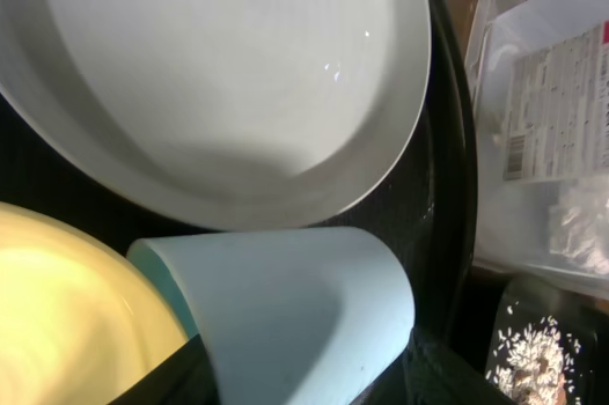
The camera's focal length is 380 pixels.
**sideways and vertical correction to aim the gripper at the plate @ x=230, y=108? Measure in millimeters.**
left: 35; up: 44

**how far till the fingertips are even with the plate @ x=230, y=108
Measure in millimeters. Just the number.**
87

